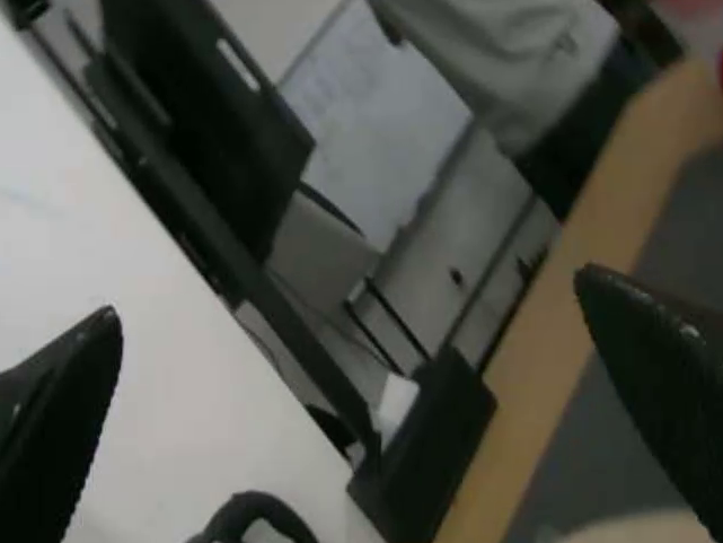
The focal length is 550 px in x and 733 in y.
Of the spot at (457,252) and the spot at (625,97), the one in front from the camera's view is the spot at (625,97).
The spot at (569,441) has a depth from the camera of two feet.
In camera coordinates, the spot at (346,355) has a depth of ten feet.
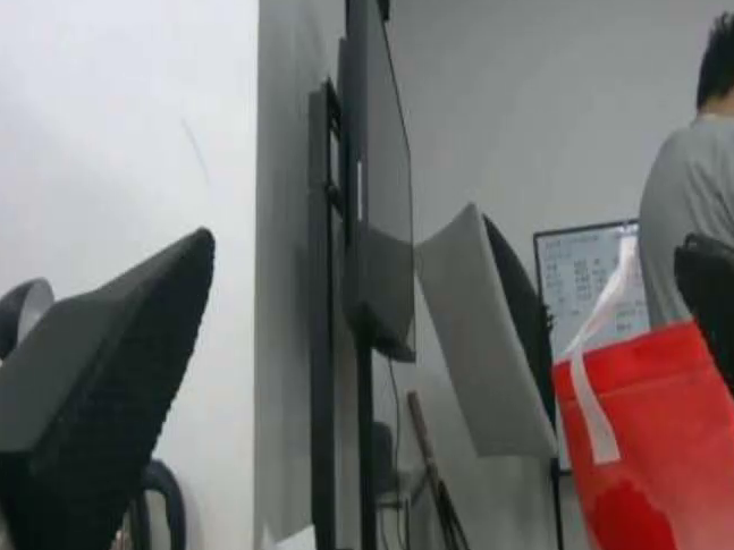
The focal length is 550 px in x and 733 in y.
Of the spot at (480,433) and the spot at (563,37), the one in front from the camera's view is the spot at (480,433).
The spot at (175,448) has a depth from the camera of three feet.
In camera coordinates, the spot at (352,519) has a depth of five feet.
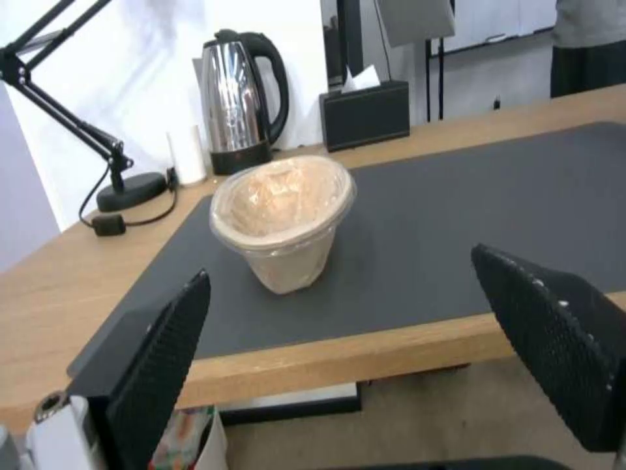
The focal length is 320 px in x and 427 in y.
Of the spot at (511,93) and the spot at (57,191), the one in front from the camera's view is the spot at (57,191).
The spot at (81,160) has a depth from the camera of three feet.
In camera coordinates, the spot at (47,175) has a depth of three feet.
